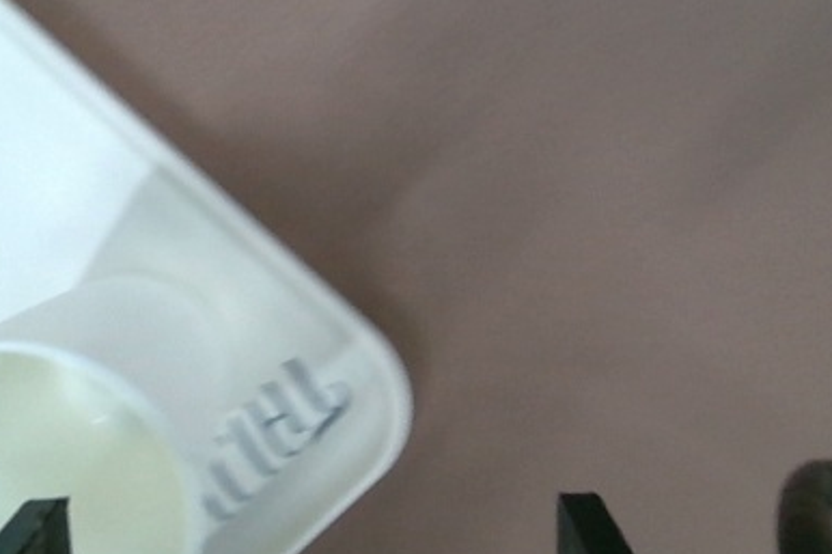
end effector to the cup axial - 9.7 centimetres.
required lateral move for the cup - Left.
